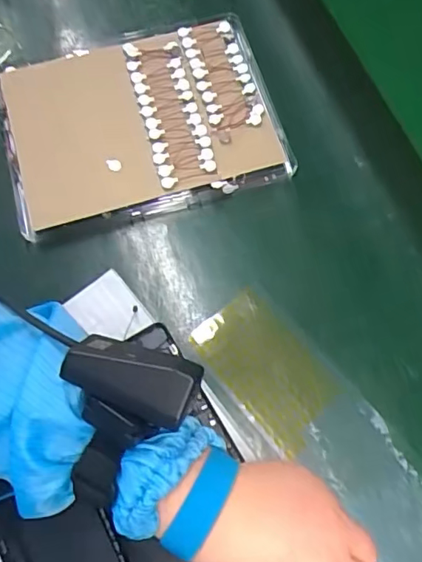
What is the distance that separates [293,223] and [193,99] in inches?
5.33

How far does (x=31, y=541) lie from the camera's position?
1.059 ft

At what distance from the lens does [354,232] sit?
40.2 centimetres

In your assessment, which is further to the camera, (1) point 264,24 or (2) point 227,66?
(1) point 264,24

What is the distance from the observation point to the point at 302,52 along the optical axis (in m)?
0.725

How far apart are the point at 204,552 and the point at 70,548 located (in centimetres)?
9.5

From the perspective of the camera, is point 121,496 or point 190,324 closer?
point 121,496

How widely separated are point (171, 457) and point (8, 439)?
8.9 centimetres

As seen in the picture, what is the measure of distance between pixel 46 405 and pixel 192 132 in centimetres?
24.7

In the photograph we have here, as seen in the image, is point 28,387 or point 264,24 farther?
point 264,24

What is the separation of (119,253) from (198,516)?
0.662 feet

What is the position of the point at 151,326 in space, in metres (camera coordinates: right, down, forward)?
(-0.043, 0.033, 0.379)

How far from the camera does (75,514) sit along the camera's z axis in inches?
12.57

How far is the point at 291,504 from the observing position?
0.924 feet

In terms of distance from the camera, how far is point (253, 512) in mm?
275

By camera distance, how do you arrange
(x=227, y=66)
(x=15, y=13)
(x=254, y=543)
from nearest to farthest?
(x=254, y=543), (x=227, y=66), (x=15, y=13)

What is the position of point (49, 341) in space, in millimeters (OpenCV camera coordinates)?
(-93, 35, 302)

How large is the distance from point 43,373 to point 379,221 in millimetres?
264

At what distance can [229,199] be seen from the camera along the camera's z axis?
0.417 m

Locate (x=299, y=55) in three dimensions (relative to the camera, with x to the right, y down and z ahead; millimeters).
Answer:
(124, -314, 723)

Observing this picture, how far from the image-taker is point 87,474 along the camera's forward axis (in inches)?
11.30

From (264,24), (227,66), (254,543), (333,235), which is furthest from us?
(264,24)

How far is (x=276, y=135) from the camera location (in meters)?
0.424
